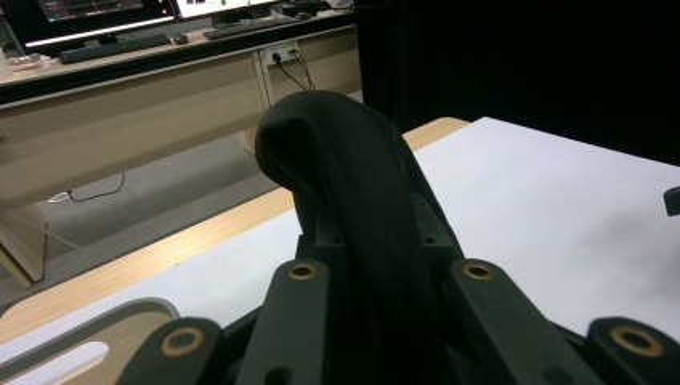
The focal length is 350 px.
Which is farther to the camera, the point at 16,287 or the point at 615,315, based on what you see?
the point at 16,287

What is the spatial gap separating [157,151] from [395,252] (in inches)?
65.99

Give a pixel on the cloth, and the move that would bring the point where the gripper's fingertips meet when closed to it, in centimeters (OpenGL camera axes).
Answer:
(353, 185), offset (-0.6, 0.9, 3.0)

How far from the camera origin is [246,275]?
397 millimetres

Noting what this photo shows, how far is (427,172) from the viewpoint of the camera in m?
0.54

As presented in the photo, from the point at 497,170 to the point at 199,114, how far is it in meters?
1.39

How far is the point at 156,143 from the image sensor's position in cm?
151.3

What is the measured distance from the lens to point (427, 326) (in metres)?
0.07

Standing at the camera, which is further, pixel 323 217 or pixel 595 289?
pixel 595 289

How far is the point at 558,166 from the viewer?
51.0 cm

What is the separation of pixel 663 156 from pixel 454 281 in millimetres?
1152

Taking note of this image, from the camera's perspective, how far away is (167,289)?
0.39 m

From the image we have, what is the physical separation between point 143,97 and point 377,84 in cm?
96.9

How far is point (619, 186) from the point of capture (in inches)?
17.82

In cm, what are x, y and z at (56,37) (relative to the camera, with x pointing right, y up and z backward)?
(-119.6, 65.9, -146.2)

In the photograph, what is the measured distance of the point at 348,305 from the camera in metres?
0.08

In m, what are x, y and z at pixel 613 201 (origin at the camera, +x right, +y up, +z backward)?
(0.342, -0.010, -0.430)

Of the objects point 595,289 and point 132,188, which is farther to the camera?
point 132,188
